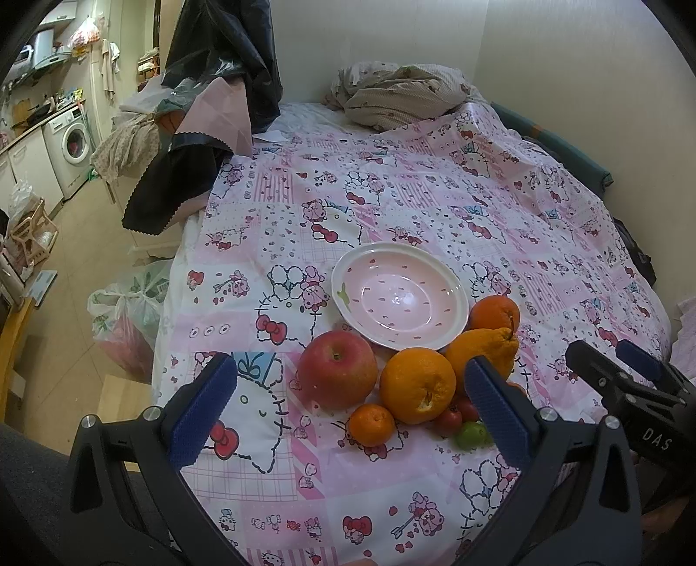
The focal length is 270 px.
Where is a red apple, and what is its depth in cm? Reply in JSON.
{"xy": [337, 368], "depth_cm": 23.6}
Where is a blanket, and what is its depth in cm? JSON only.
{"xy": [457, 187], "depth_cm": 64.7}
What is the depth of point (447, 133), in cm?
79.2
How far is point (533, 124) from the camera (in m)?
0.974
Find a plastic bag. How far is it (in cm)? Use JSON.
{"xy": [126, 311], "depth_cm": 54.4}
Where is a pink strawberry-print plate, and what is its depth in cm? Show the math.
Pixel: (395, 293)
Edges: (331, 274), (466, 319)
Size in pixels = √((466 - 331)² + (319 - 274)²) = 142 px
True size ≈ 19.9 cm
Distance = focal length × true size / size in pixels = 270 × 19.9 / 142 = 37.8 cm
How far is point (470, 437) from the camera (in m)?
0.228
